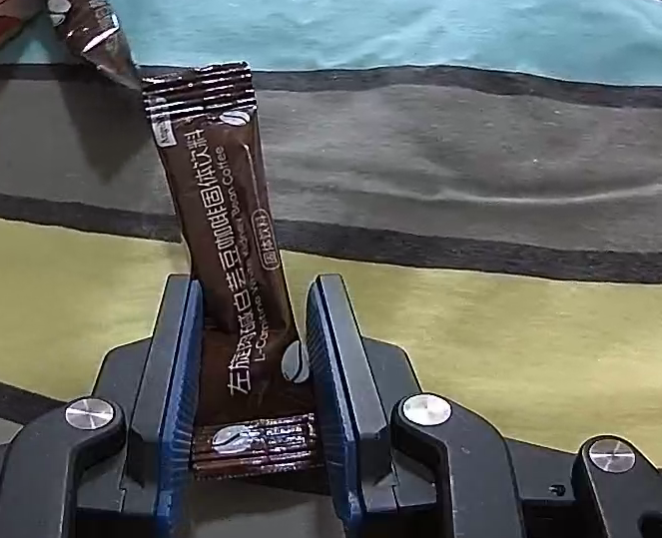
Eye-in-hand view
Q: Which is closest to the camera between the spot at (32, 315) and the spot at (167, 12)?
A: The spot at (32, 315)
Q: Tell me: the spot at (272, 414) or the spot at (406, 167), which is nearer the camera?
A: The spot at (272, 414)
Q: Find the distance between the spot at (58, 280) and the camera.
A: 137 mm
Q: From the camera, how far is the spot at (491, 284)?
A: 133 mm
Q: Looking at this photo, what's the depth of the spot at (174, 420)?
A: 83 mm
